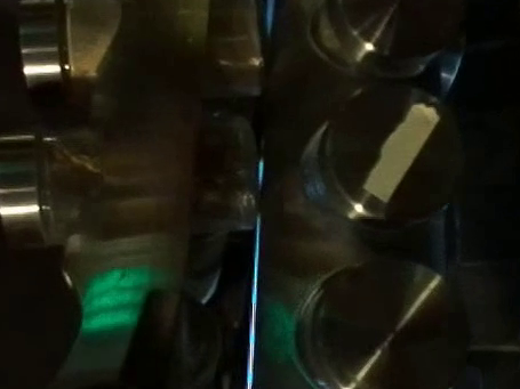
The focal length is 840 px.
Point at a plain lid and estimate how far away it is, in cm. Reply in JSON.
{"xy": [388, 335], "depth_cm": 23.8}
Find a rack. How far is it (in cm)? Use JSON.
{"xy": [292, 258], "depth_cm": 27.6}
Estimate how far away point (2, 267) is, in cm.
51.7
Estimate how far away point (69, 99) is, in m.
0.311
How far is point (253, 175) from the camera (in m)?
0.298
